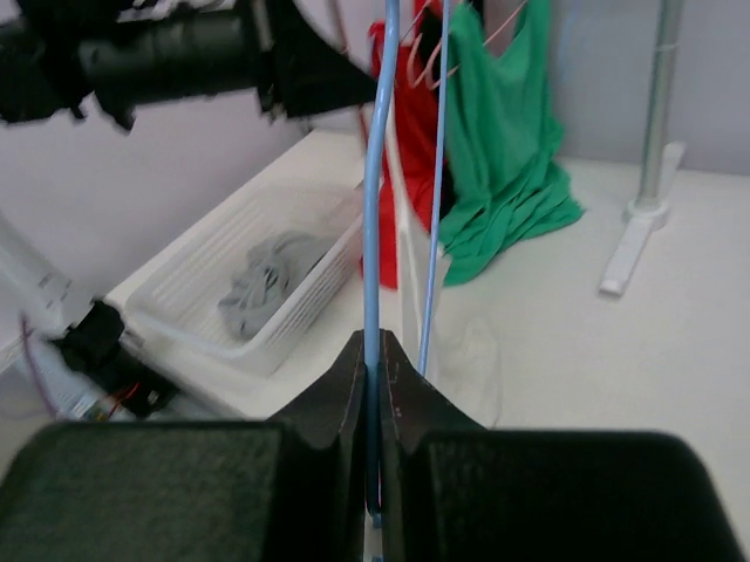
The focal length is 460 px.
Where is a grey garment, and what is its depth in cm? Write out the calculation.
Position in the image: (283, 260)
Edges: (226, 324), (303, 233)
Apparent size = √((303 − 226)² + (324 − 233)²) = 119 px
Real size ≈ 18.9 cm
Depth = focal length × real size ÷ apparent size = 460 × 18.9 ÷ 119 = 73.1 cm
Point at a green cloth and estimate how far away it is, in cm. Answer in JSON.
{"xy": [504, 135], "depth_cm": 63.2}
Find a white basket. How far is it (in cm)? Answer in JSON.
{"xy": [176, 303], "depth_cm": 72.7}
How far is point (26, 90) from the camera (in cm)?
30.8
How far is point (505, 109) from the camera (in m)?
0.635
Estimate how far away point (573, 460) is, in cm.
3.2
